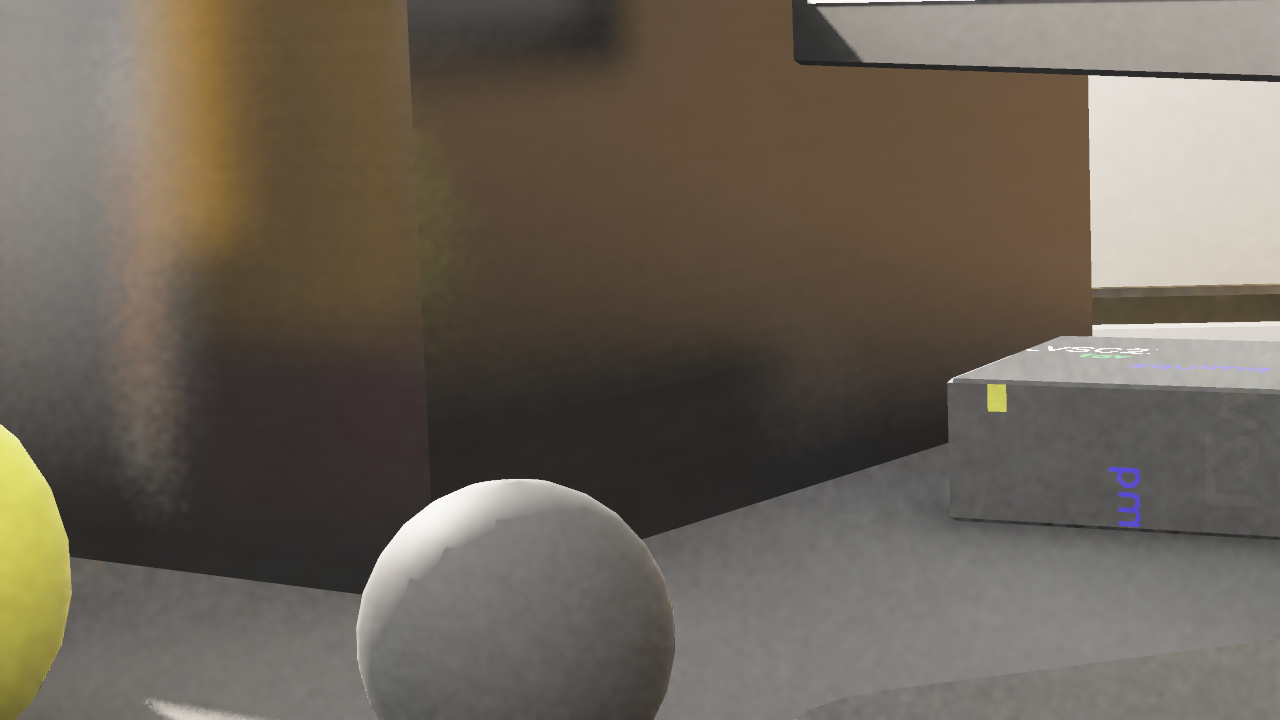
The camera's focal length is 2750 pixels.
Compare the depth of the point at <1100, 98> and the point at <342, 324>; which is closer to the camera?
The point at <342, 324>.
Let me check the distance from the point at <1107, 26> to the point at <1100, 98>. Use centimeters.
About 112.8 centimeters.
The point at <1262, 83> vs the point at <286, 260>: is the first one nearer the camera? Answer yes or no.
No.
Length of the straight line joining the point at <286, 260> and the point at <342, 324> in centimeters?
About 1.7 centimeters.
How far from the point at <247, 219> is the point at <1262, 83> in centimeters?
About 109.9 centimeters.
checking depth order, the point at <1107, 26> or the point at <1099, 215> nearer the camera?
The point at <1107, 26>.
How far away does the point at <247, 219> sit from the point where this was shot in centimeters?
About 50.5 centimeters.
